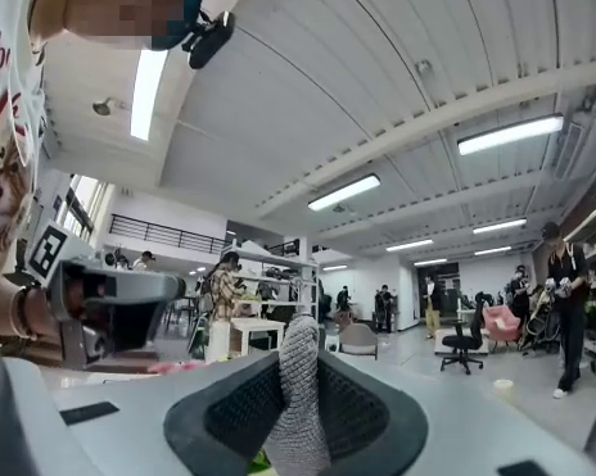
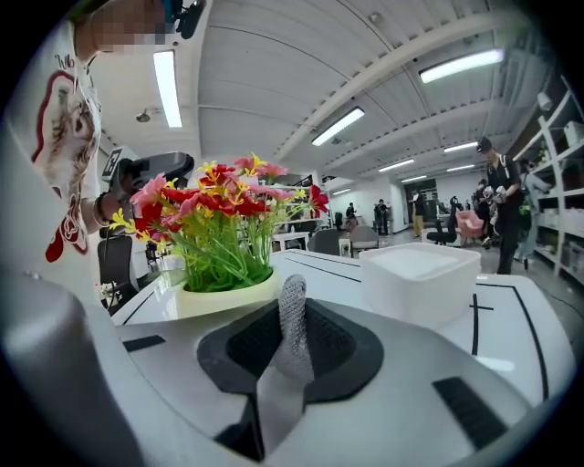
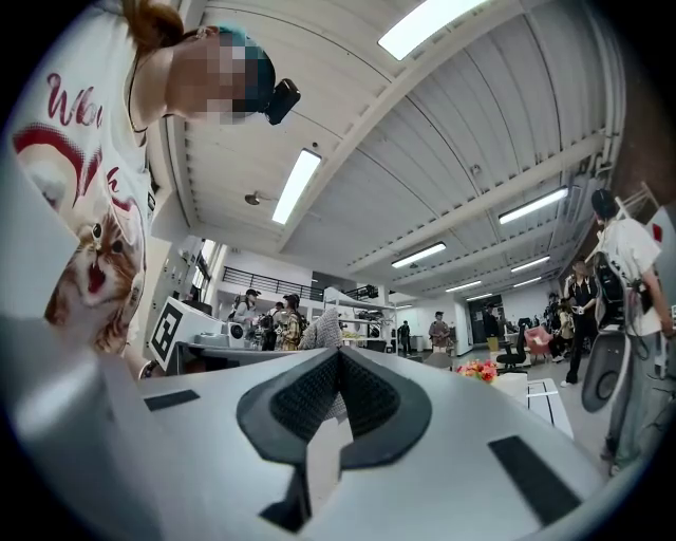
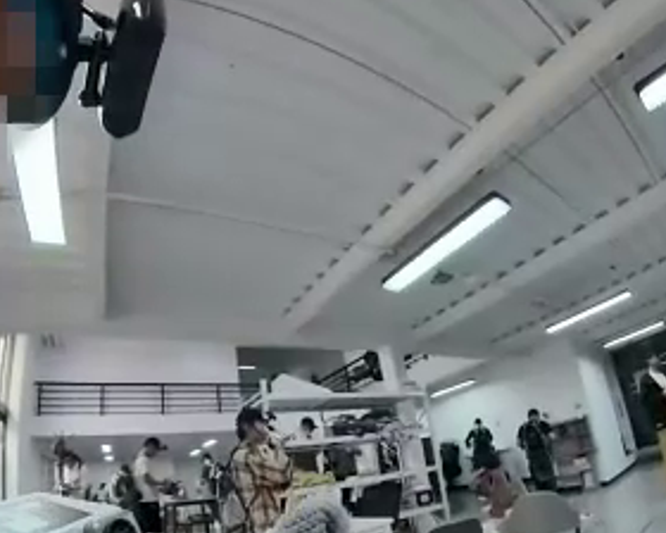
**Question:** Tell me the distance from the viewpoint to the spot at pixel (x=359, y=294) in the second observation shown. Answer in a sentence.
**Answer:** I'd estimate 0.7 ft.

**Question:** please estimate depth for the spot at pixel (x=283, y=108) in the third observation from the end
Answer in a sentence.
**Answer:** That's 6.3 ft.

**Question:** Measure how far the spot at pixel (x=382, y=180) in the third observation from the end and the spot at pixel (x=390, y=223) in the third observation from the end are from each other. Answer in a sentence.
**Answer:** I'd say 5.6 ft.

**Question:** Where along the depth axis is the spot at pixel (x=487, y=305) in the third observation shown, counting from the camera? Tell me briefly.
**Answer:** Roughly 15.2 ft.

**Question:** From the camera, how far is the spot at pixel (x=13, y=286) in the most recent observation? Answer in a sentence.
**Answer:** It's 8.3 ft away.

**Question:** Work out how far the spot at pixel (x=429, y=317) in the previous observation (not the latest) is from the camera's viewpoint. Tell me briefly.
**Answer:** Somewhere near 16.4 ft.

